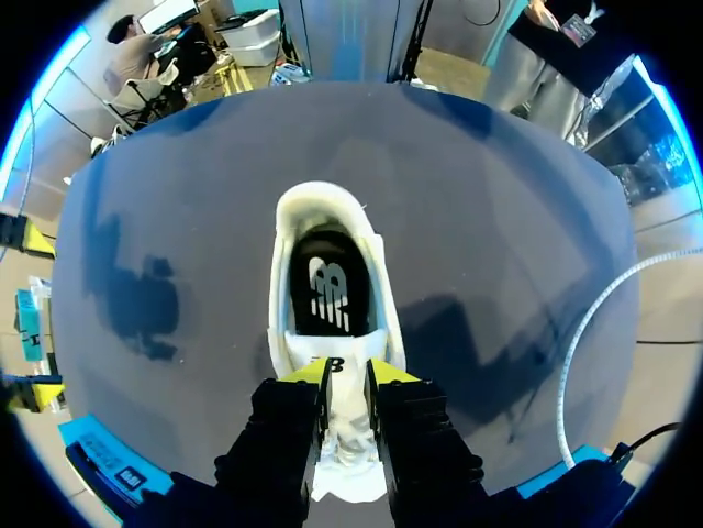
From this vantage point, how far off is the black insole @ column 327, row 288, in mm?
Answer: 182 mm
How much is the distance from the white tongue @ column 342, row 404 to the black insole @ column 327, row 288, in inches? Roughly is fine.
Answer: 4 in
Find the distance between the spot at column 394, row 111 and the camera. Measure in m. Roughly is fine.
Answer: 0.25 m
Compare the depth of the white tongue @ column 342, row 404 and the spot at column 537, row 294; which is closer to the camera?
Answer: The white tongue @ column 342, row 404
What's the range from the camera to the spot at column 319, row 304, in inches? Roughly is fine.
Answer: 7 in
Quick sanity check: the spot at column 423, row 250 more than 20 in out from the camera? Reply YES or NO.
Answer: NO
